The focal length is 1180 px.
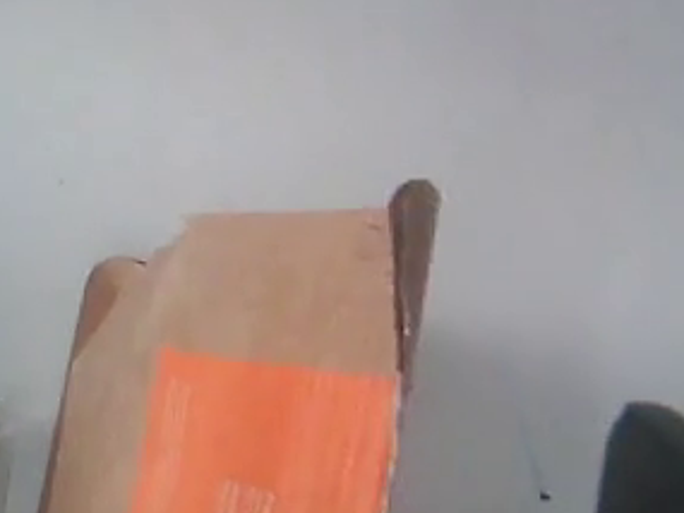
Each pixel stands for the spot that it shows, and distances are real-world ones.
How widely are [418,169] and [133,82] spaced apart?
0.09 metres

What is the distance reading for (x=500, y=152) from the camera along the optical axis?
0.38 meters

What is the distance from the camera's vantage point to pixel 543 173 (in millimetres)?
377

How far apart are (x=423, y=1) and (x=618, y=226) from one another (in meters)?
0.09

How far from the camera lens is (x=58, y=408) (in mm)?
327

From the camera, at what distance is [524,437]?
1.187 ft

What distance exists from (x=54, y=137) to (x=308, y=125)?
77mm

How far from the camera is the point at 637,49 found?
39.3cm

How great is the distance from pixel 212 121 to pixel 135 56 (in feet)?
0.10

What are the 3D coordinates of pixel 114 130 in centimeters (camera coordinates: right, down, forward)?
(-6.8, -3.7, 34.6)

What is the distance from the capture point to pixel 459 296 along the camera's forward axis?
36.5 centimetres

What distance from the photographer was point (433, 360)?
35.9 centimetres

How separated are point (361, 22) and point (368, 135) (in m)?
0.04

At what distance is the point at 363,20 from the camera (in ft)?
1.22

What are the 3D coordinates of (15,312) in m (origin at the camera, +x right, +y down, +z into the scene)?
(-0.092, 0.016, 0.329)

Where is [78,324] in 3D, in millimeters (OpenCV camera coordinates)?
(-75, 19, 331)

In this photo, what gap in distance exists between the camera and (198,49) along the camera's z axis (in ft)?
1.17

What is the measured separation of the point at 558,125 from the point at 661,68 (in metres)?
0.04
